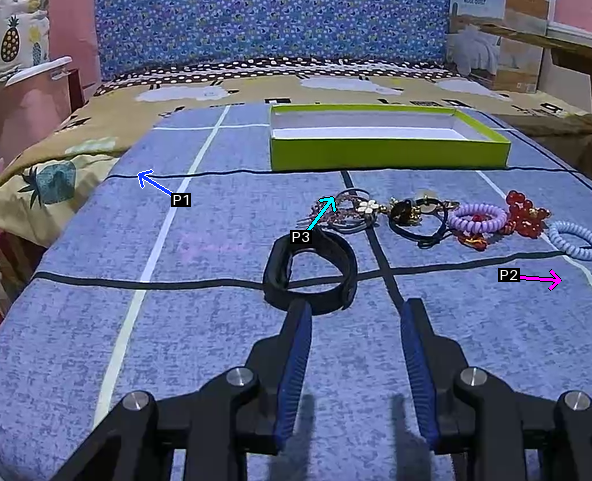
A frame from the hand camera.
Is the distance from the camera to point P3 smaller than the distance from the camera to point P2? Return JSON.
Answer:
{"result": false}
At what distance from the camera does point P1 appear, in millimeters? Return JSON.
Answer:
{"result_mm": 349}
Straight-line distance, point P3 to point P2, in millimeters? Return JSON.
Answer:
{"result_mm": 184}
